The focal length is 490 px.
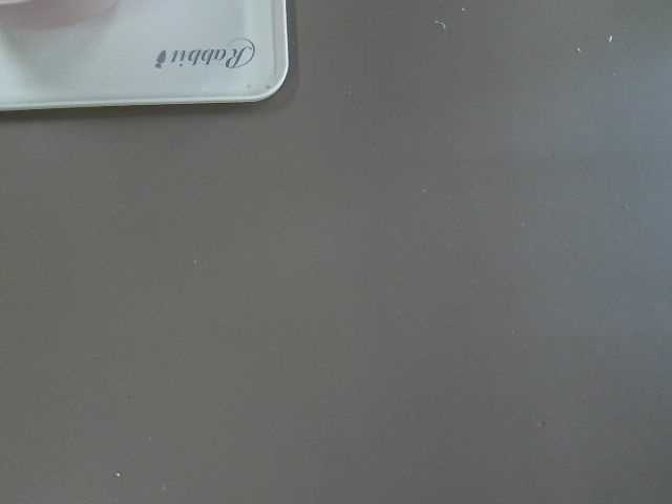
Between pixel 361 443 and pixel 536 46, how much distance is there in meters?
0.398

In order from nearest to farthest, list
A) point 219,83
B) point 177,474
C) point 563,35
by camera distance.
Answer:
point 177,474
point 219,83
point 563,35

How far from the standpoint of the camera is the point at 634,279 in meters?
0.446

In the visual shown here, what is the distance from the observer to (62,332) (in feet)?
1.322

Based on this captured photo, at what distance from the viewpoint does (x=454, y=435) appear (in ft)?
1.375

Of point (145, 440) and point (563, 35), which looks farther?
point (563, 35)

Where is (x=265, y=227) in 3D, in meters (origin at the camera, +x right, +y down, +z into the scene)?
(-0.062, -0.024, 0.425)

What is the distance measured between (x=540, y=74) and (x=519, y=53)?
0.028 metres

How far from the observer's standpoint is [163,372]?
0.406 meters

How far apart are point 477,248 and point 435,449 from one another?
0.179m

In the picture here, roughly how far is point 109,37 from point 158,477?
0.377 metres

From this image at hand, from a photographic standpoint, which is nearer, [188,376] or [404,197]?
[188,376]

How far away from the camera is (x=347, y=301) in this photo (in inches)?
16.68

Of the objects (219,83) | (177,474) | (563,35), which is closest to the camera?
(177,474)

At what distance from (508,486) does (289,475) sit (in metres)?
0.188

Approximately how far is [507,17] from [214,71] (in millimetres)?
280

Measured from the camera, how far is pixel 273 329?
0.417m

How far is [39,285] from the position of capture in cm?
40.5

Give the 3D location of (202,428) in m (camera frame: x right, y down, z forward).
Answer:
(-0.111, 0.144, 0.404)

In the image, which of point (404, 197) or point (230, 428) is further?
point (404, 197)

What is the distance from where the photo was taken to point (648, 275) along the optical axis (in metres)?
0.448

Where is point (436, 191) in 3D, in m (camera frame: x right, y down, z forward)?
(0.090, -0.057, 0.440)

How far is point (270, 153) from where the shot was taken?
43.2cm
